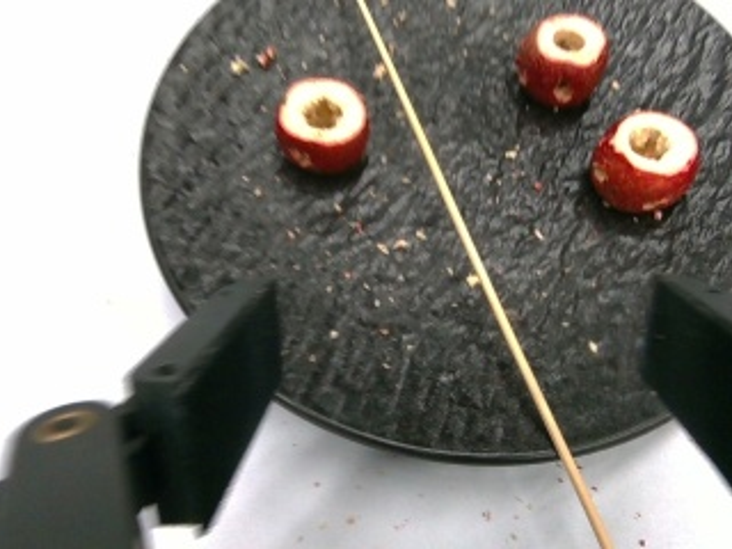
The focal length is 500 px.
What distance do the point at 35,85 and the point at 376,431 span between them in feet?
0.620

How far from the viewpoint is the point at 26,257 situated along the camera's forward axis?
0.565ft

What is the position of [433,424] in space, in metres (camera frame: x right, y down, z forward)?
(0.017, 0.037, 0.122)

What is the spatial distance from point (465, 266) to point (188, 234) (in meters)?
0.082

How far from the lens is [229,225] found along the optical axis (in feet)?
0.501

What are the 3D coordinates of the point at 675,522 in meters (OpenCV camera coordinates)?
(0.085, 0.068, 0.127)

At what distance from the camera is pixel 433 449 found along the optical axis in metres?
0.118

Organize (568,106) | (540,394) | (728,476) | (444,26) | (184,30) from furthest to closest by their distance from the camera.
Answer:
1. (184,30)
2. (444,26)
3. (568,106)
4. (540,394)
5. (728,476)

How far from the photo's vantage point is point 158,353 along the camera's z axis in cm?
7.1

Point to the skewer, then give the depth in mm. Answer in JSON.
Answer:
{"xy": [472, 259], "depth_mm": 151}

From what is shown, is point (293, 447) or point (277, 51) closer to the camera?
point (293, 447)

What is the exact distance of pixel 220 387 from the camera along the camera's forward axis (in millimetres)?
74

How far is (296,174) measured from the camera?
166mm

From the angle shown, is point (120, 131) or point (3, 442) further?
point (120, 131)

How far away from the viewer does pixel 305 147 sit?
0.503 ft

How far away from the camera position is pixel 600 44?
0.160 m

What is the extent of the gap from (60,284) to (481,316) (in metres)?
0.134

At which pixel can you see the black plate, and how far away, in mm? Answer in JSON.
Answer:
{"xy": [211, 264], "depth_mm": 145}

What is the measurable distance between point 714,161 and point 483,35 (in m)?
0.096
